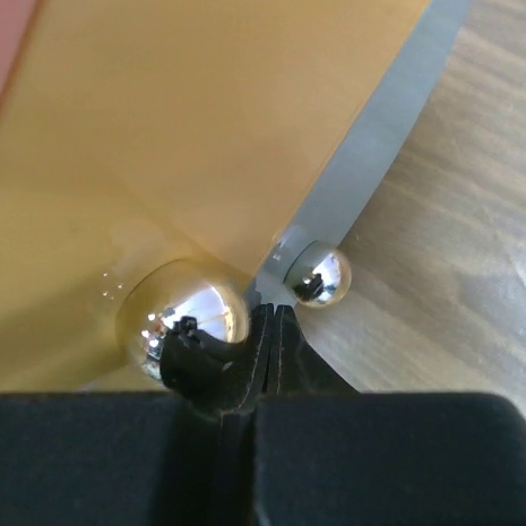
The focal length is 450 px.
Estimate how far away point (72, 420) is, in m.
0.033
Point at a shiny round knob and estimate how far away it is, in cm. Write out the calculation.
Position in the image: (319, 276)
Edges: (298, 299), (342, 255)
Size in pixels = √((342 − 298)² + (299 − 255)²) = 62 px
Physical size ≈ 2.3 cm
Depth = focal length × physical size / size in pixels = 450 × 2.3 / 62 = 16.7 cm
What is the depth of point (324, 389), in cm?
8.0
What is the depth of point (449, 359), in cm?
19.6
